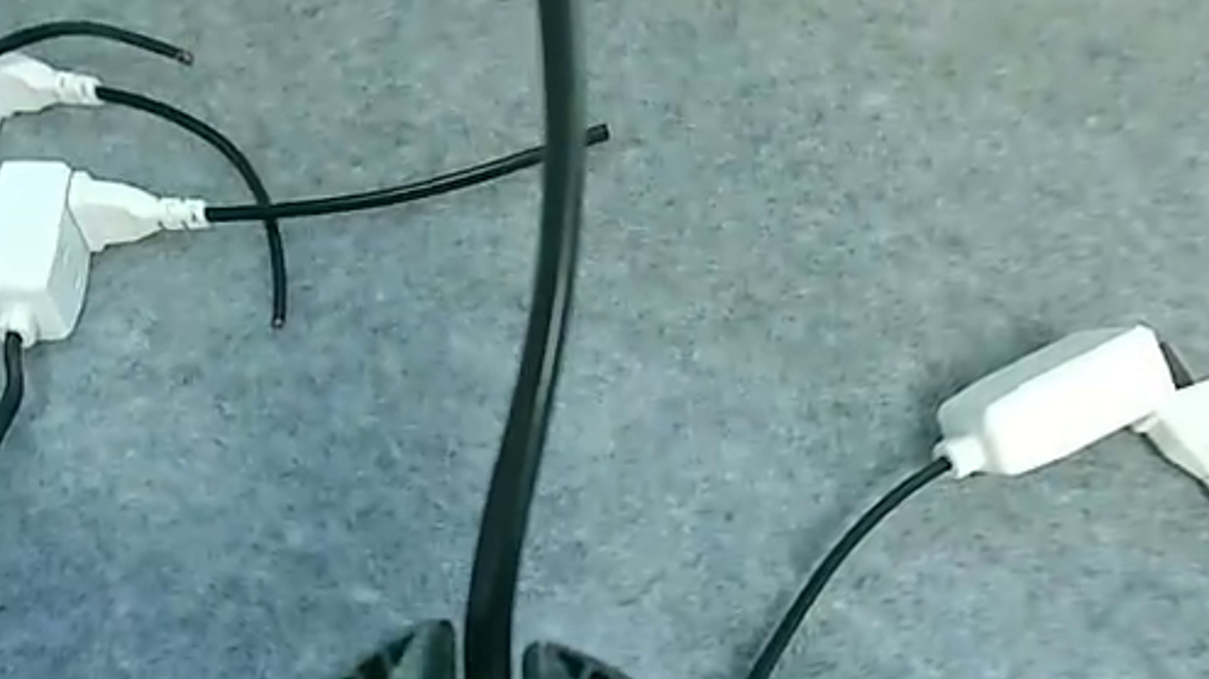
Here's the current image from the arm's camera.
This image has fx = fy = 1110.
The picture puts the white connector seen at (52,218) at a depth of 13.7 inches.
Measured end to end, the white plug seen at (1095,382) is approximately 2.4 inches.
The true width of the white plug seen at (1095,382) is 1.1 inches.
